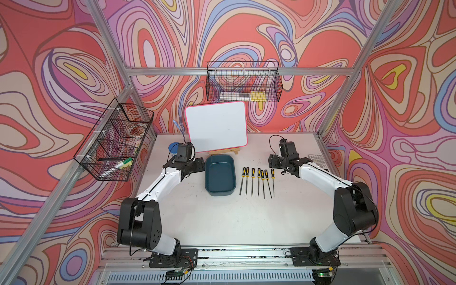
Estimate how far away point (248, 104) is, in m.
1.09
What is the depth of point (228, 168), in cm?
103.8
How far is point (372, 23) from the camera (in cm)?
76.4
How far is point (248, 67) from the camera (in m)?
0.92
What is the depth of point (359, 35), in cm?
80.1
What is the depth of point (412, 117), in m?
0.63
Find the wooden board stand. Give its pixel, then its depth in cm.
(236, 150), 108.5 cm
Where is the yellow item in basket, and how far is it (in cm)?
(254, 94), 92.3 cm
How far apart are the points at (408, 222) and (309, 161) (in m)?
0.43
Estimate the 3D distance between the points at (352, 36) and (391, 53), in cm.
18.4
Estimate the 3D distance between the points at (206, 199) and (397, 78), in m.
0.99
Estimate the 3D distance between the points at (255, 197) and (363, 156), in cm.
57.6
